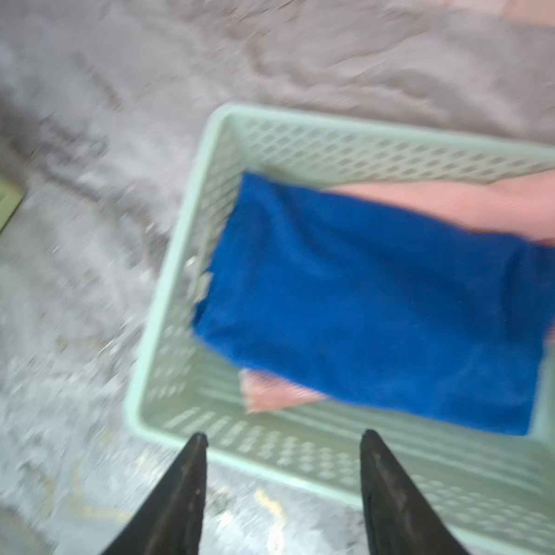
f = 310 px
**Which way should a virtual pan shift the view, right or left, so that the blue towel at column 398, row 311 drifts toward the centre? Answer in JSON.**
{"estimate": "right"}

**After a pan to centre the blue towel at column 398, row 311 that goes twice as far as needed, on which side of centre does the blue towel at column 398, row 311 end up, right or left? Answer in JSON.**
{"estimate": "left"}

